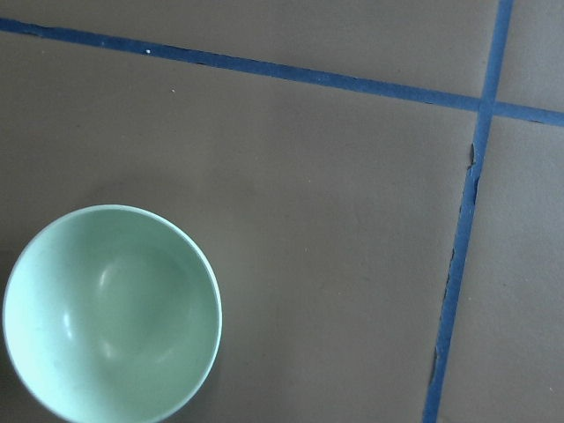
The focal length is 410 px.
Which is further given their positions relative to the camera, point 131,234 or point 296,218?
point 296,218

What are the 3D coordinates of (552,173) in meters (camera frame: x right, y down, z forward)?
(0.194, -0.027, 0.293)

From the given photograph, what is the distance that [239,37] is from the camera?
0.982 feet

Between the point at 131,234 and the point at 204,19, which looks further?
the point at 204,19

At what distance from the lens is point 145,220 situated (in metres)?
0.259

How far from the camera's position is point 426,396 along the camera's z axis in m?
0.296

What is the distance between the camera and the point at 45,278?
0.263 m

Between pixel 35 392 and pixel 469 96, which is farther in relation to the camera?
pixel 469 96

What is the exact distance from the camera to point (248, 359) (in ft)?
0.987

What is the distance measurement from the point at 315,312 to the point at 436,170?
0.445 feet

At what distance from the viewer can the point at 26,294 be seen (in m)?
0.257

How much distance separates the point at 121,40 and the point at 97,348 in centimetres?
22.4

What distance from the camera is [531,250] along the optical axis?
29.3 cm

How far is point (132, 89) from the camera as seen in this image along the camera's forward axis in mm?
303

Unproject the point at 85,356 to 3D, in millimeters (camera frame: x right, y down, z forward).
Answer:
(-136, 100, 279)

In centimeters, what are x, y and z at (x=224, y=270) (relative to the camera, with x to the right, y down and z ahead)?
(-4.4, 4.5, 30.2)

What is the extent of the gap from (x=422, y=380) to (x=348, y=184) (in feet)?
0.499

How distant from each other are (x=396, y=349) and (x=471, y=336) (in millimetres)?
55

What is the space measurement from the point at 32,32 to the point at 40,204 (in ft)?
0.427

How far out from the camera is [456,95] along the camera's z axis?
29.4cm

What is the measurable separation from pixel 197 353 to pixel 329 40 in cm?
23.8
